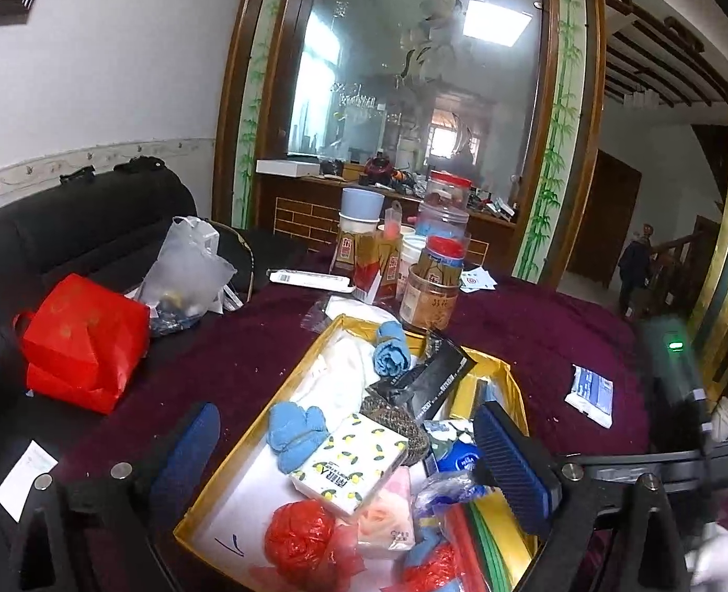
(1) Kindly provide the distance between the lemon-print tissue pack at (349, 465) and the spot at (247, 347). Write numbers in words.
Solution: twenty-two centimetres
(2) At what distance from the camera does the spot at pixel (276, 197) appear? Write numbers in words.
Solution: one hundred forty-five centimetres
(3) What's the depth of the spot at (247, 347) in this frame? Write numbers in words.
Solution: thirty-seven centimetres
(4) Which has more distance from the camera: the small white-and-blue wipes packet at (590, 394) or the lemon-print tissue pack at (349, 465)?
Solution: the small white-and-blue wipes packet
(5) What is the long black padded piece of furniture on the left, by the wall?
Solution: A black sofa.
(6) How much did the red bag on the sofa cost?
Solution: Can't tell from the photo.
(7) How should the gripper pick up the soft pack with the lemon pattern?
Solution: Grip it gently by its sides so the soft pack isn't crushed, then lift it straight up.
